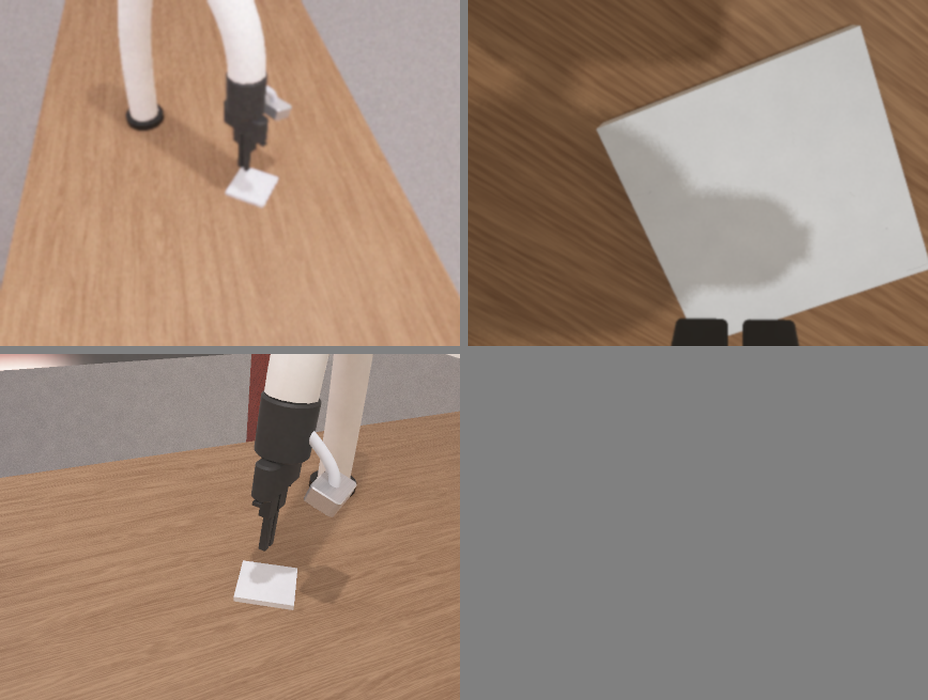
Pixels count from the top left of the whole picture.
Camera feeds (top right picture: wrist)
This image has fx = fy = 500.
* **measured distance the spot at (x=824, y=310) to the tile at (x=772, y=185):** 55 millimeters.
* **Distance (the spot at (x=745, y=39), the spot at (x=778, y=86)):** 18 millimeters.
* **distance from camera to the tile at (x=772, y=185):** 155 millimeters.
